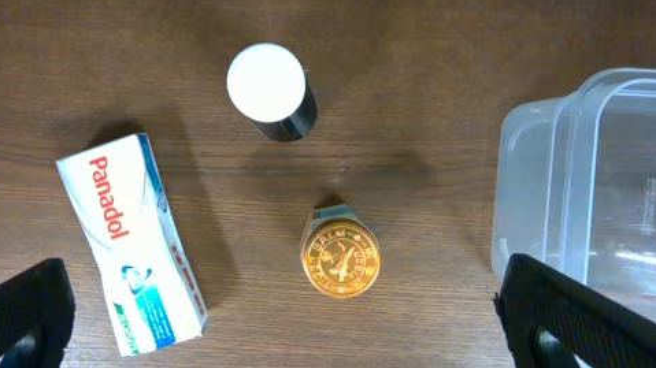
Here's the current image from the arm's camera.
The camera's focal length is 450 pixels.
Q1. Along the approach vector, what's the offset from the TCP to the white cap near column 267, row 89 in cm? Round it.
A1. 9

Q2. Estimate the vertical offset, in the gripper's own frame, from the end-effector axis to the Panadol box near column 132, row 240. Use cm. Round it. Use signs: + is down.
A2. 10

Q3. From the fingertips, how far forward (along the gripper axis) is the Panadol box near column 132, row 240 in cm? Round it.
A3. 12

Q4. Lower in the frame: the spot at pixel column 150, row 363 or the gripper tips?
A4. the spot at pixel column 150, row 363

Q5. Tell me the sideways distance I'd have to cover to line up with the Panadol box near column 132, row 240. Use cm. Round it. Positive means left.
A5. 9

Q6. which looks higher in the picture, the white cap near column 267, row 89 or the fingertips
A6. the white cap near column 267, row 89

